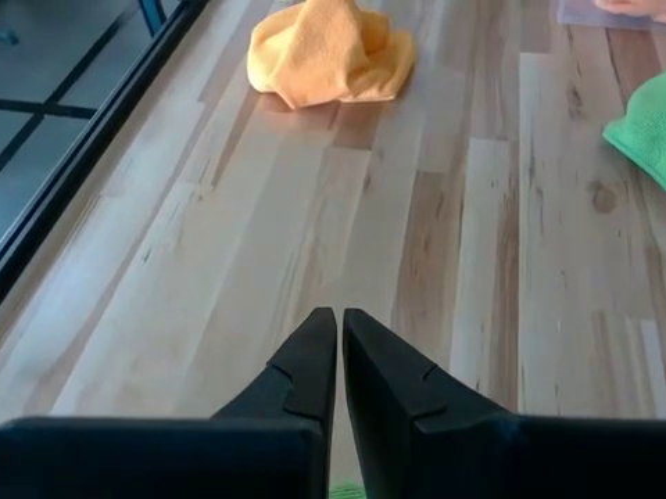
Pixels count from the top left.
Q1. For the spot at (x=11, y=178) and the spot at (x=415, y=21), how much farther from the camera is the first? [inches]
A1. Compared with the spot at (x=415, y=21), the spot at (x=11, y=178) is farther from the lens by 44.4 inches.

Q2. For the spot at (x=20, y=190) and the spot at (x=440, y=204), how much farther from the camera is the first? [inches]
A2. Compared with the spot at (x=440, y=204), the spot at (x=20, y=190) is farther from the lens by 49.1 inches.

Q3. For the spot at (x=106, y=46) and the spot at (x=274, y=330), how much farther from the camera is the first? [inches]
A3. Compared with the spot at (x=274, y=330), the spot at (x=106, y=46) is farther from the lens by 72.9 inches.

Q4. The spot at (x=93, y=333): less than 20 inches from camera?
A4. yes

